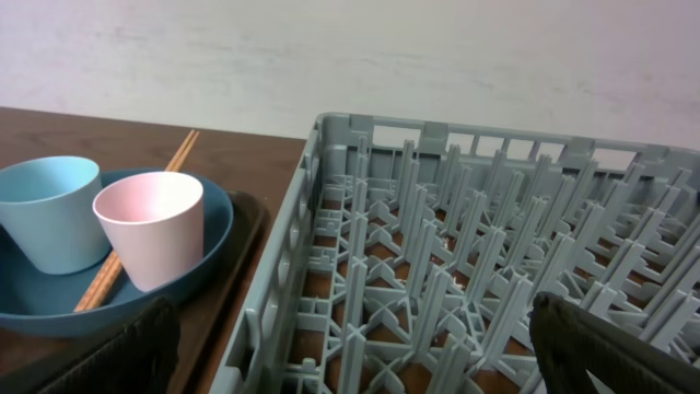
Reaching the brown serving tray at pixel (25, 349) means the fingers travel 229 mm left, 133 mm down and 109 mm forward.
Taken left-right from the claw, the light blue cup at pixel (49, 185) is located 258 mm left.
The left-right offset of the large round blue plate at pixel (39, 296) with respect to the end effector is 251 mm left.
Relative to my fingers, the pink cup at pixel (149, 207) is on my left.
The axial distance from the jaws to the large round blue plate at pixel (39, 296) is 153 mm.
The pink cup at pixel (149, 207) lies ahead of the gripper tips, along the gripper axis, by 199 mm.
From where the picture was taken, the light blue cup at pixel (49, 185) is about 303 mm away.
